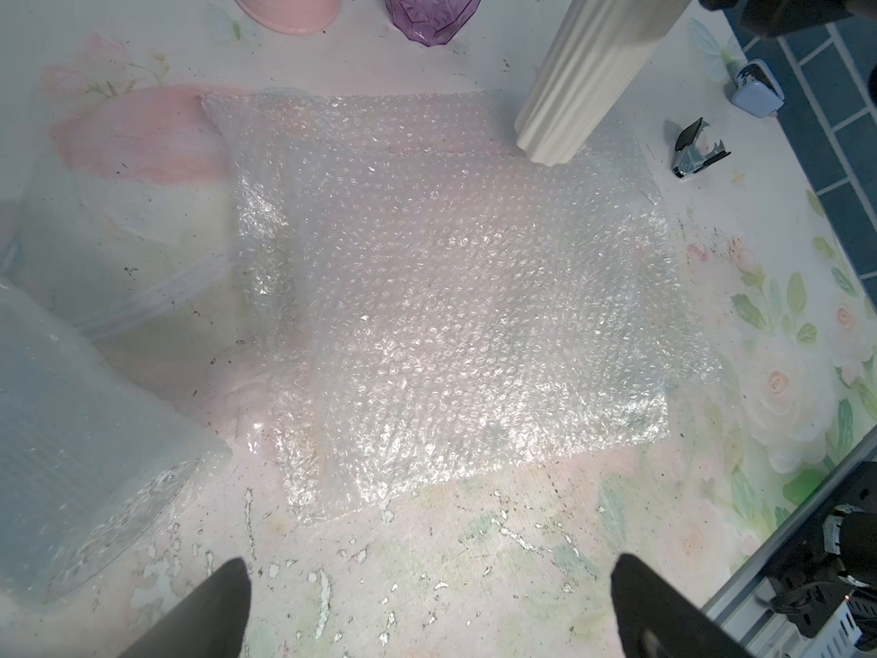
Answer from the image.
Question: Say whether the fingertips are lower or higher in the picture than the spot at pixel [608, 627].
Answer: higher

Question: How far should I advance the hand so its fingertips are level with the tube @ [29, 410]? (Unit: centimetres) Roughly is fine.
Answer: about 7 cm

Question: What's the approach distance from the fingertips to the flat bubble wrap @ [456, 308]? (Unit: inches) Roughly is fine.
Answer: about 9 in

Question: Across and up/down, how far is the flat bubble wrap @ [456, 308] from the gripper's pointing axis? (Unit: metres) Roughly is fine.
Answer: right: 0.02 m, then down: 0.02 m

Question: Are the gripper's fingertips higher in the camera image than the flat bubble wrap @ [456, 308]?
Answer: no

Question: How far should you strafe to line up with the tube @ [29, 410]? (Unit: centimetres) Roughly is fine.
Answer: left: 17 cm

